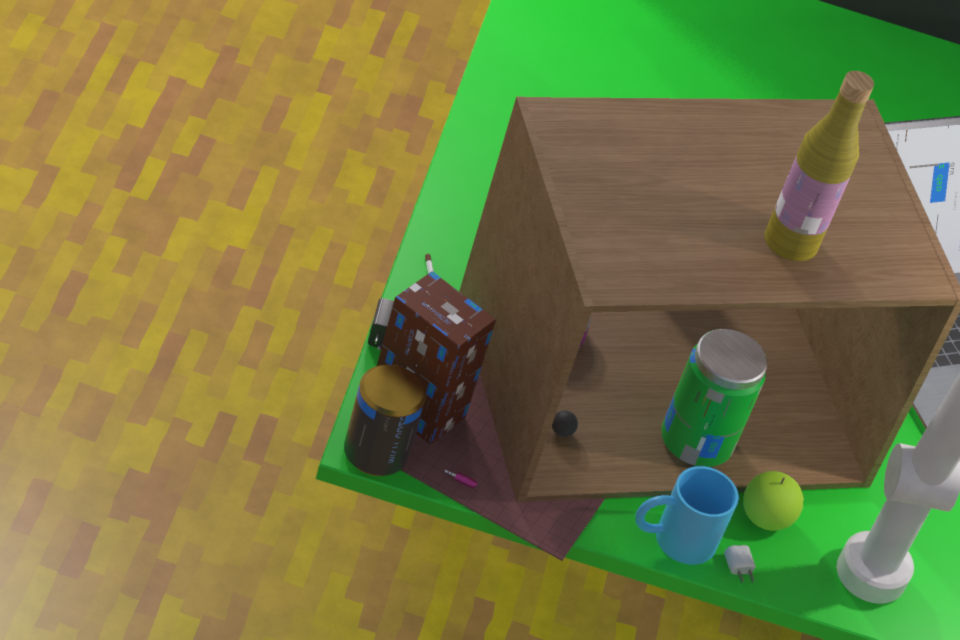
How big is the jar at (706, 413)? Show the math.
True span: about 16.4 cm
Edges: (686, 461), (742, 333)
Span in the image = sqrt((742 - 686)^2 + (461 - 333)^2) = 140 px
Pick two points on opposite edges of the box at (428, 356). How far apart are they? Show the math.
True span: about 11.0 cm
Edges: (383, 343), (478, 372)
Span in the image = sqrt((478 - 383)^2 + (372 - 343)^2) = 99 px
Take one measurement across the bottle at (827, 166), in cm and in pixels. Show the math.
True span: about 5.9 cm
Edges: (797, 154), (850, 176)
Span in the image = sqrt((850 - 797)^2 + (176 - 154)^2) = 57 px
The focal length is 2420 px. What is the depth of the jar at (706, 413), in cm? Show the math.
Depth = focal length * true span / span in the image = 2420 * 16.4 / 140 = 283.5 cm
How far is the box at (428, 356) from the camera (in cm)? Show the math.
Depth = focal length * true span / span in the image = 2420 * 11.0 / 99 = 268.9 cm
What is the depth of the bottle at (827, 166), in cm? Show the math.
Depth = focal length * true span / span in the image = 2420 * 5.9 / 57 = 250.5 cm
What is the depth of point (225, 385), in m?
3.95
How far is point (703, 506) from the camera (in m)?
2.71
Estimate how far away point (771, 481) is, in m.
2.71
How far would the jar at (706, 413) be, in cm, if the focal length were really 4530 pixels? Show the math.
Depth = focal length * true span / span in the image = 4530 * 16.4 / 140 = 530.7 cm
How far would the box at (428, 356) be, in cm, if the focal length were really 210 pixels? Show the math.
Depth = focal length * true span / span in the image = 210 * 11.0 / 99 = 23.3 cm
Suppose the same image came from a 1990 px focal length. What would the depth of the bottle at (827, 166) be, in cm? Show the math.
Depth = focal length * true span / span in the image = 1990 * 5.9 / 57 = 206.0 cm
